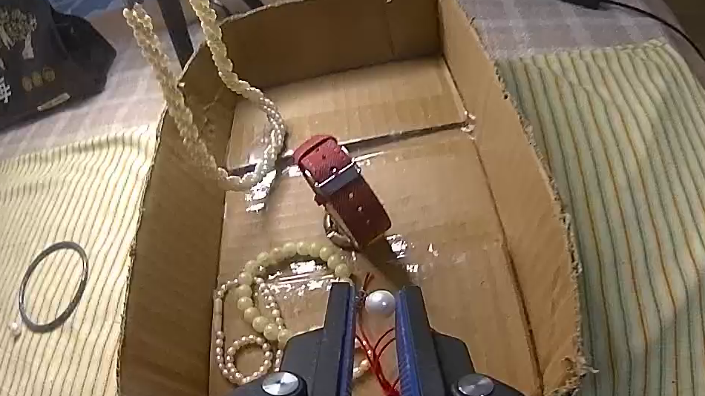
For my lab report, what is the width of the red watch? -> 0.9 inches
How long is the red watch, measured along its longest visible side? -> 2.2 inches
what is distance between the single pearl at (381, 303) and the red watch at (342, 188) -> 2.3 inches
camera to the cardboard box distance pls -> 7.6 inches
